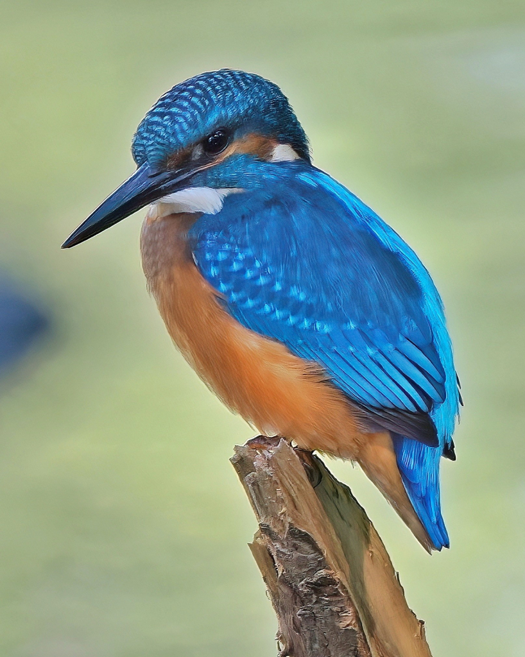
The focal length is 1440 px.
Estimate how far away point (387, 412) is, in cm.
37.4
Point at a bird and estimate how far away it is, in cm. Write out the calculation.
Location: (289, 289)
Edges: (158, 101), (447, 545)
Apparent span = √((447 - 158)² + (545 - 101)²) = 530 px
Actual span ≈ 14.0 cm
Distance = focal length · actual span / apparent span = 1440 · 14.0 / 530 = 38.0 cm
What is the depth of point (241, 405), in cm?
38.9
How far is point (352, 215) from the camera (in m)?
0.388
